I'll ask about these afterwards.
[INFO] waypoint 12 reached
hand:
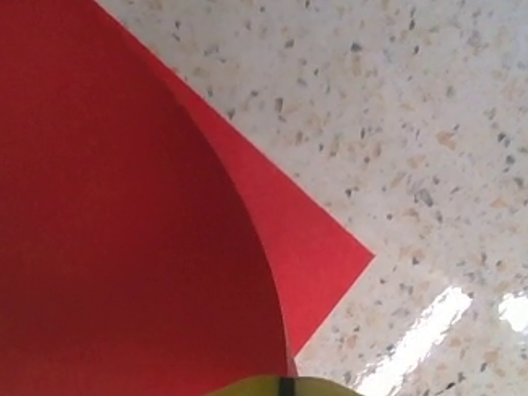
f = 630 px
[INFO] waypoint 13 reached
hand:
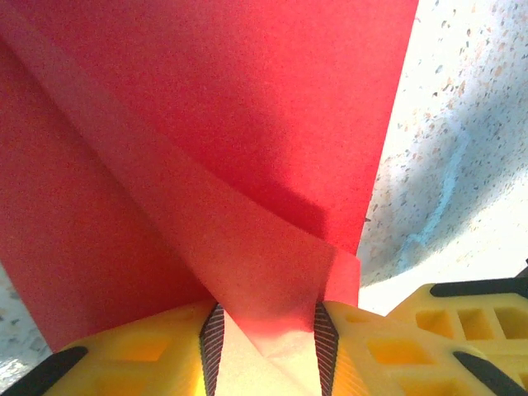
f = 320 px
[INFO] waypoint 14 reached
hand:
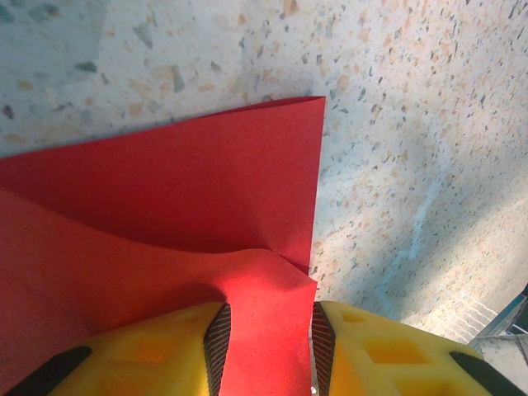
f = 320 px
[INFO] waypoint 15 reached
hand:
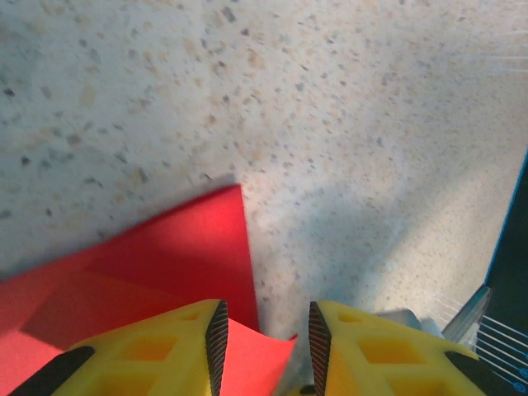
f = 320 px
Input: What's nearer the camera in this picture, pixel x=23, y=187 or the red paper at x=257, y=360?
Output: pixel x=23, y=187
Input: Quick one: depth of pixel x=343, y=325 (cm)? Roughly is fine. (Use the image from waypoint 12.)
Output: 16
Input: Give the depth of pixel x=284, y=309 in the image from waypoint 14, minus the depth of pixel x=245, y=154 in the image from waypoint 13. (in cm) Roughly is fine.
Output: 3
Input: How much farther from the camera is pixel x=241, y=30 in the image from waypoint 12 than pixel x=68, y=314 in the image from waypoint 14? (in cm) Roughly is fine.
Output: 10
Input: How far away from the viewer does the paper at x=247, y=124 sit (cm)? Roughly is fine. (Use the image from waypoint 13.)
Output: 7
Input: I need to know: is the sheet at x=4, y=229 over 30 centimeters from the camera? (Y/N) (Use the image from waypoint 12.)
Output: N.
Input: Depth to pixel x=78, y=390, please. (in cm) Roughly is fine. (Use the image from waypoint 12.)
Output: 14
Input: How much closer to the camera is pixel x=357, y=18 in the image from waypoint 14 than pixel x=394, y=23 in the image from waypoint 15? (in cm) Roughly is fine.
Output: 8
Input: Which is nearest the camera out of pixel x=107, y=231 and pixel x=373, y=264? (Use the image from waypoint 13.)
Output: pixel x=107, y=231
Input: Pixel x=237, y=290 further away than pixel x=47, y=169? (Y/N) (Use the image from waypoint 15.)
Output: Y.
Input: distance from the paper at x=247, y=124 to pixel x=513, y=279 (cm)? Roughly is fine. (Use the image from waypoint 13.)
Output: 11
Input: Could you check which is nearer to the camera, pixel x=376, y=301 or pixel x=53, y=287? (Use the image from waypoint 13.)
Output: pixel x=53, y=287
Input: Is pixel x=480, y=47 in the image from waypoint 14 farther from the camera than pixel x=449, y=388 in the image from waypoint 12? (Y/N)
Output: N.
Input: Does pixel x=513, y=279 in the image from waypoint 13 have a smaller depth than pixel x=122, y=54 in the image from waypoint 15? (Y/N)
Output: N.
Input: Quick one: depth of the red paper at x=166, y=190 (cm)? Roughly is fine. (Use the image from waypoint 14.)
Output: 6
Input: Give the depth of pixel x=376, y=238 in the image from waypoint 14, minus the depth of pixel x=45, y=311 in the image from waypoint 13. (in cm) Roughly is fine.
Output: 7
